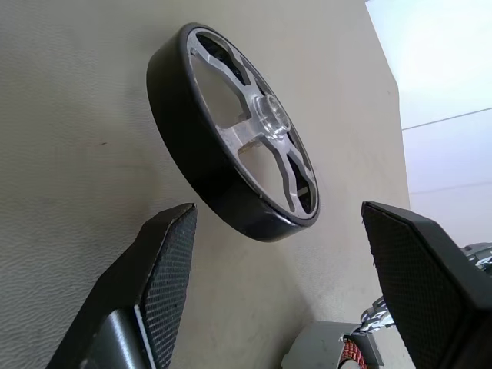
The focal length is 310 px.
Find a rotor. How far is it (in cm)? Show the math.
Location: (234, 130)
Opposite edges: (167, 42), (294, 232)
Size in pixels = √((294 - 167)² + (232 - 42)²) = 229 px
Physical size ≈ 8.2 cm
Distance from the camera = focal length · physical size / size in pixels = 310 · 8.2 / 229 = 11.1 cm
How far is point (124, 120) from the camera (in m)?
0.101
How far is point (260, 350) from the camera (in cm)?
13.3
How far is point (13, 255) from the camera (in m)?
0.070
